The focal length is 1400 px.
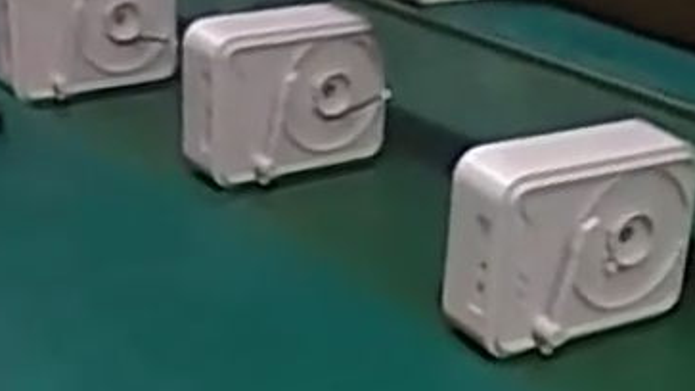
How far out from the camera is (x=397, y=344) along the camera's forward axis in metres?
0.70

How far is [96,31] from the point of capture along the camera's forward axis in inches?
39.49

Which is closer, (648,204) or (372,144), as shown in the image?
(648,204)

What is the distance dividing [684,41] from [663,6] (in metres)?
0.03

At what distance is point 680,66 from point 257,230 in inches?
18.35

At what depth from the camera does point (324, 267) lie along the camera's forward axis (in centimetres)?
80.1

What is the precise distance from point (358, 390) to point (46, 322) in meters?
0.17

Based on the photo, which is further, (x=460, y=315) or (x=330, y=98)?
(x=330, y=98)

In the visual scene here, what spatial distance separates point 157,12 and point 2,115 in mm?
157

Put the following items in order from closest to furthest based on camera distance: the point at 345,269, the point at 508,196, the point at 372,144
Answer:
1. the point at 508,196
2. the point at 345,269
3. the point at 372,144

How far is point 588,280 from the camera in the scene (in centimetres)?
67.6

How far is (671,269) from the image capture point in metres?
0.72

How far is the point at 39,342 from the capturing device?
704 millimetres

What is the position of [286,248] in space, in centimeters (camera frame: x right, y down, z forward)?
(-3.6, 3.1, 82.2)

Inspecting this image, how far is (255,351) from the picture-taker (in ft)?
2.31

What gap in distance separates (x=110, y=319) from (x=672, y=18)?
2.060 feet

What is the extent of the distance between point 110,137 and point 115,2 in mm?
99

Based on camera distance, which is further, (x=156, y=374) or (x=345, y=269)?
(x=345, y=269)

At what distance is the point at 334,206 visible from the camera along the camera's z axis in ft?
2.88

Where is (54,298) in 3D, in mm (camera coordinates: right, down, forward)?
(-155, 55, 750)

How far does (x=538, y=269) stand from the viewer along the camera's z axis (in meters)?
0.66

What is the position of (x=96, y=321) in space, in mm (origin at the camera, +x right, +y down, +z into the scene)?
(-130, 65, 733)

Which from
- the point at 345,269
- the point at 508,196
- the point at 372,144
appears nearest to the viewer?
the point at 508,196
